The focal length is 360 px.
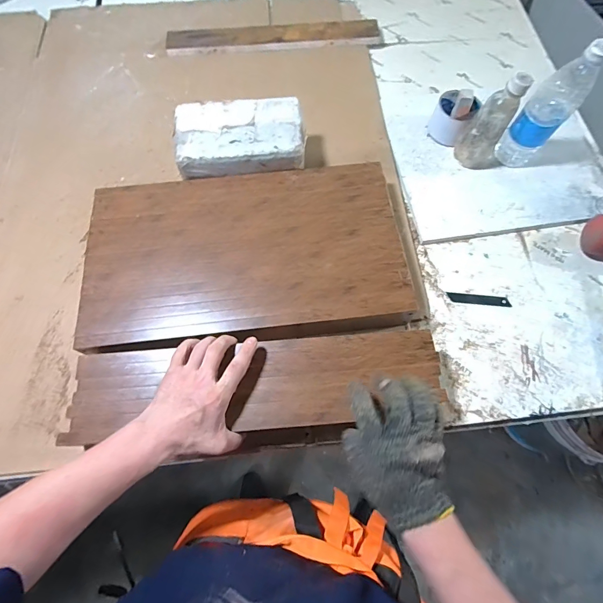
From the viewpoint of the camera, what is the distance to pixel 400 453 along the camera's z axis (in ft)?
1.201

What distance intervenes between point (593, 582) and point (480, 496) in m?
0.429

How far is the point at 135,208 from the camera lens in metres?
0.560

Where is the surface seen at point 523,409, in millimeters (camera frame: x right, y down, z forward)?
(314, 153, 510)

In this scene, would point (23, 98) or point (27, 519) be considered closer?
point (27, 519)

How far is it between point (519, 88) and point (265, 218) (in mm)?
419

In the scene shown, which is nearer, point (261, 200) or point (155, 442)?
point (155, 442)

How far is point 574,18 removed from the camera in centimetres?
108.9

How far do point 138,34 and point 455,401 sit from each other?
953mm

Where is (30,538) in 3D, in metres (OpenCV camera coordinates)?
(-0.222, 0.195, 0.297)

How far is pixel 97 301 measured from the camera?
49.9cm

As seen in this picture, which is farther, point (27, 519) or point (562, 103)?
point (562, 103)

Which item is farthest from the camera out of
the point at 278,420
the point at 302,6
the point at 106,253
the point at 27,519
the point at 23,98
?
the point at 302,6

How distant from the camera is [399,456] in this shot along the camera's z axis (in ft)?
1.197

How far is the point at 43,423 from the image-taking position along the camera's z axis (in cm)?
48.6

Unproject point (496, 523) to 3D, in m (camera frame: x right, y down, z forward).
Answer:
(0.644, 0.733, 1.193)

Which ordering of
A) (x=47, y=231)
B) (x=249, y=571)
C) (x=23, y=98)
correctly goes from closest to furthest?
(x=249, y=571)
(x=47, y=231)
(x=23, y=98)

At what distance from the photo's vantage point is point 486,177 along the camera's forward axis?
2.131 ft

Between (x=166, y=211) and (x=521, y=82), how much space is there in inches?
22.06

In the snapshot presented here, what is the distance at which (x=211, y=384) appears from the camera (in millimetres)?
416

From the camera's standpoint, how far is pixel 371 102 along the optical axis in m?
0.719

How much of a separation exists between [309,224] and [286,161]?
4.45 inches

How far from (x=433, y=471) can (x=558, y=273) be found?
0.425 meters
